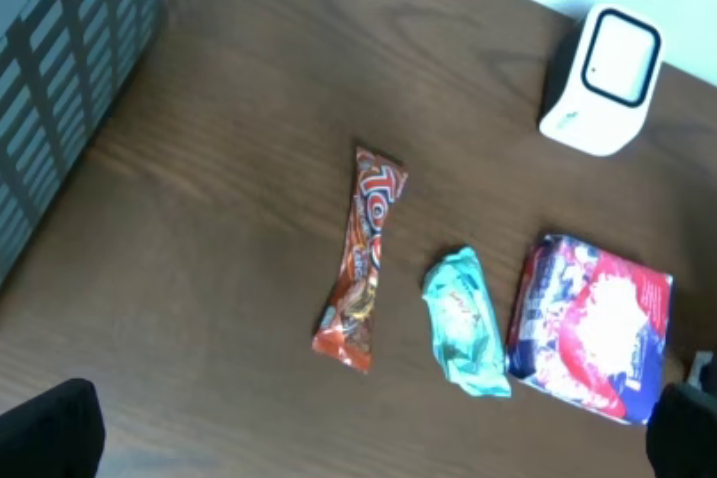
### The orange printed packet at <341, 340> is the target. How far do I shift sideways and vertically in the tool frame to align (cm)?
Left: 2.2 cm and down: 21.2 cm

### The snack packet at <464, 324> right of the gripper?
Yes

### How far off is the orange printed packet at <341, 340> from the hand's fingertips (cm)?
35.5 cm

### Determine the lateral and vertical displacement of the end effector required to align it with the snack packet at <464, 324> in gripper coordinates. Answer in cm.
Right: 7.5 cm and down: 21.5 cm

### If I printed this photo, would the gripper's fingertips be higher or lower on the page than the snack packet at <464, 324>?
Lower

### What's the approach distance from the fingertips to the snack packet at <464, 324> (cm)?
30.6 cm

